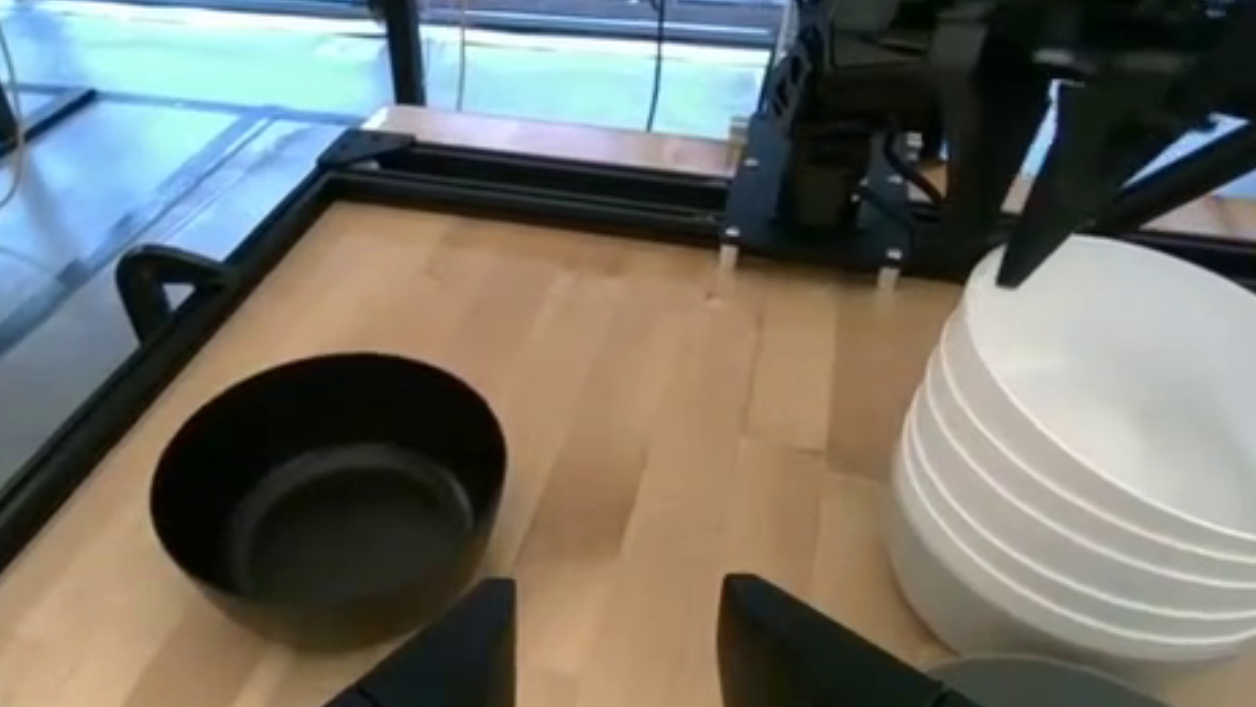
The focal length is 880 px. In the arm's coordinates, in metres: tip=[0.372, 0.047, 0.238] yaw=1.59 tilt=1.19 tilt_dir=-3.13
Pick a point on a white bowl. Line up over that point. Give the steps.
White bowl: pixel (1173, 401)
Spot straight below the gripper: below the picture
Offset right in the picture ≈ 0.250 m
Offset up in the picture ≈ 0.216 m
Picture right, in the arm's axes = (cos(yaw), sin(yaw)) = (cos(1.59), sin(1.59)) = (-0.019, 1.000)
Picture up, in the arm's axes = (-sin(yaw), cos(yaw)) = (-1.000, -0.019)
Move = offset right · picture right + offset up · picture up = 0.250 · (-0.019, 1.000) + 0.216 · (-1.000, -0.019) = (-0.221, 0.246) m
New position = tip + move = (0.372, 0.047) + (-0.221, 0.246) = (0.151, 0.293) m
Distance to move = √((-0.221)² + 0.246²) = 0.331 m
Lined up to begin with (within 0.02 m)? 0.331 ≥ 0.02, so no
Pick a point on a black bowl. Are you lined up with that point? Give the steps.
Black bowl: pixel (327, 482)
Spot straight below the gripper: below the picture
Offset right in the picture ≈ -0.121 m
Offset up in the picture ≈ 0.270 m
Picture right, in the arm's axes = (cos(yaw), sin(yaw)) = (cos(1.59), sin(1.59)) = (-0.019, 1.000)
Picture up, in the arm's axes = (-sin(yaw), cos(yaw)) = (-1.000, -0.019)
Move = offset right · picture right + offset up · picture up = -0.121 · (-0.019, 1.000) + 0.270 · (-1.000, -0.019) = (-0.268, -0.126) m
New position = tip + move = (0.372, 0.047) + (-0.268, -0.126) = (0.104, -0.079) m
Distance to move = √((-0.268)² + (-0.126)²) = 0.296 m
Lined up (within 0.02 m)? 0.296 ≥ 0.02, so no
